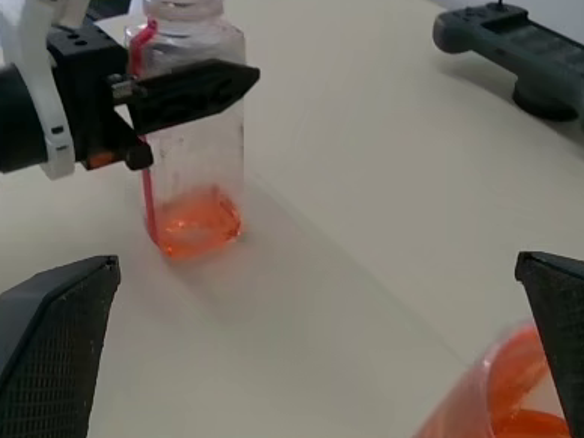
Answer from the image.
depth excess of the little orange drink at <194, 223> over the spot at <23, 380> ... 11.7 inches
depth at the spot at <56, 91> ... 10.5 inches
further back: the spot at <163, 237> or the spot at <42, 355> ... the spot at <163, 237>
viewer distance to the spot at <26, 349> ... 2.6 inches
